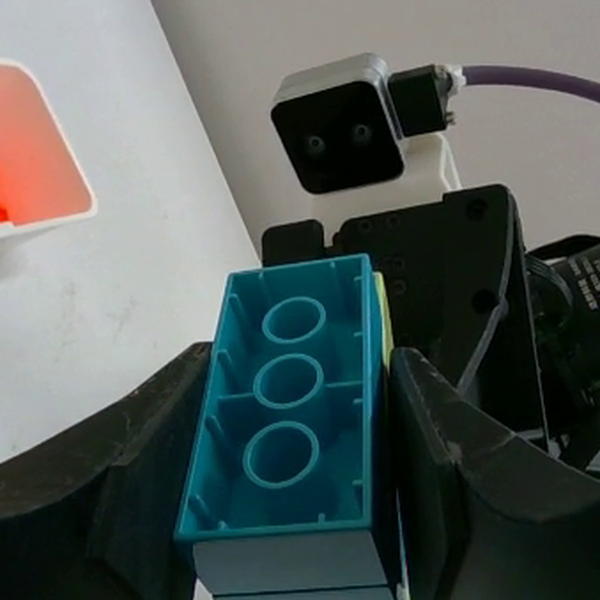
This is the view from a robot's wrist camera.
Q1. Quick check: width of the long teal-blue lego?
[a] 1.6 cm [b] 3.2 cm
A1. b

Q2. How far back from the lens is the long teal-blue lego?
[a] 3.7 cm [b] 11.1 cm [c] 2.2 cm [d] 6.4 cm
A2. b

